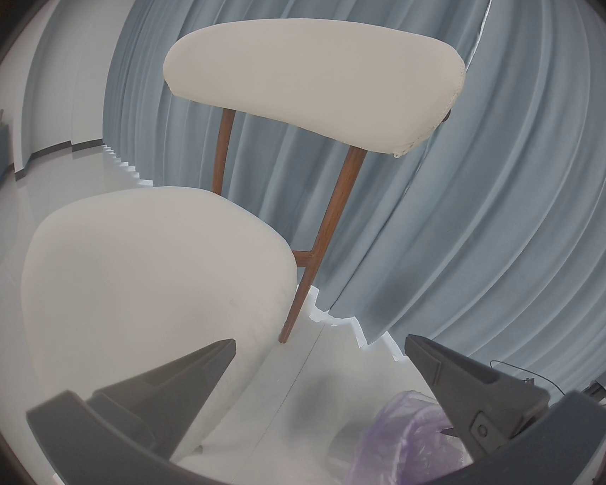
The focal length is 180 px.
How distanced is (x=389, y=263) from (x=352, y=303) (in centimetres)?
21.2

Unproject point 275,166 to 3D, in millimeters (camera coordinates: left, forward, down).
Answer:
(97, 613, -263)

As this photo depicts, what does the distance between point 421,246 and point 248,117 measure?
70.0 centimetres

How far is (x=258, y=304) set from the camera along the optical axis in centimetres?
19.7

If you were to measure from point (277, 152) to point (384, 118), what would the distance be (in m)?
0.54

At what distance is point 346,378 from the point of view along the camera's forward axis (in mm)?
520

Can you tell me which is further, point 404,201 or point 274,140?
point 274,140

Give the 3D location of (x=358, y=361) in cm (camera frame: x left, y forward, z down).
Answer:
(-20.0, 58.3, 44.2)

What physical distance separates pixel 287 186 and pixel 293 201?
0.06 m

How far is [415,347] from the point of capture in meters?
0.07

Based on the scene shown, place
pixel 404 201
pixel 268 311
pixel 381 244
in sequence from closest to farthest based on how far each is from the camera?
pixel 268 311
pixel 404 201
pixel 381 244

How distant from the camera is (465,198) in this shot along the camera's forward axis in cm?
37.5

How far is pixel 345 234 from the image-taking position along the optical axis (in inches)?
24.91

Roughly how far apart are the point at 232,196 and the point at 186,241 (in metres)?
0.55

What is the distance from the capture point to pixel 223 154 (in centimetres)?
37.8

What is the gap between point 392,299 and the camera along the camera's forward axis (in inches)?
22.49

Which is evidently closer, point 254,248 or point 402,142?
point 402,142

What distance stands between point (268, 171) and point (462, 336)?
98.2 cm

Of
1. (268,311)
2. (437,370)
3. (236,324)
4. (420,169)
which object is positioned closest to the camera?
(437,370)

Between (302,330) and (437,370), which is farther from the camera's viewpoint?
(302,330)

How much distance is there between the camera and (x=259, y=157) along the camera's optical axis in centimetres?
63.2

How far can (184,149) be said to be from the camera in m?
0.72

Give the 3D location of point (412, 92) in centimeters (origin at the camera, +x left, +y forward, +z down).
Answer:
(-9.4, 11.7, -13.4)
